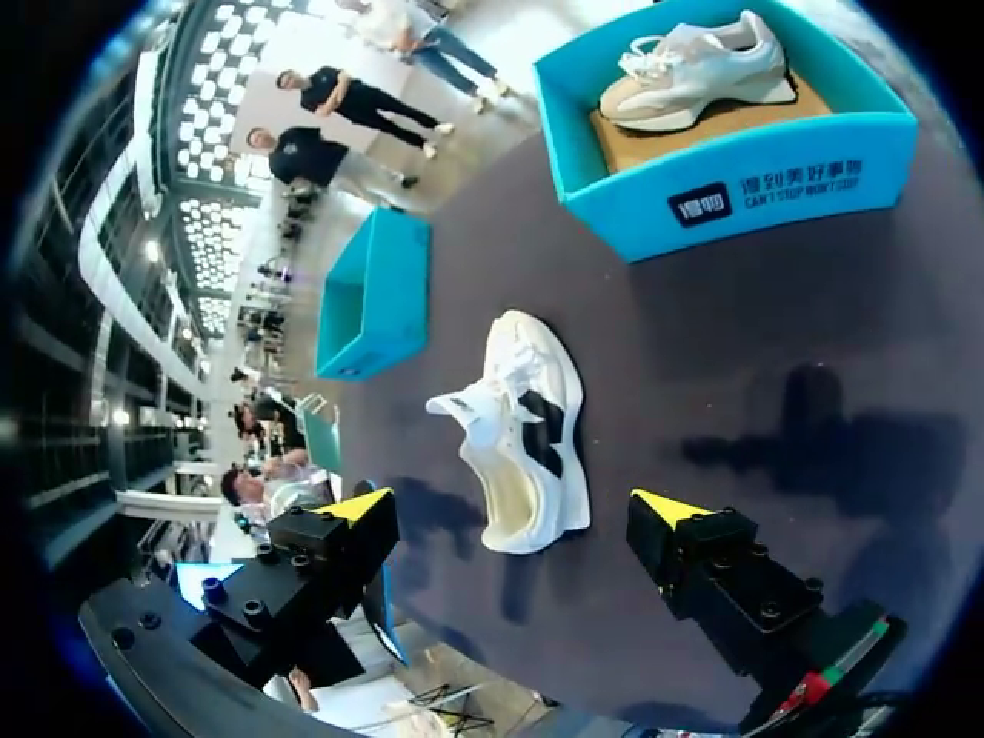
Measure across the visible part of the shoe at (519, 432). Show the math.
Actual size ≈ 23.6 cm
Edges: (486, 352), (562, 534)
Apparent size = sqrt((562 - 486)^2 + (534 - 352)^2) = 197 px
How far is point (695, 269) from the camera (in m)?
0.290
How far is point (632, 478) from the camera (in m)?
0.324
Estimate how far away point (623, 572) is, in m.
0.312
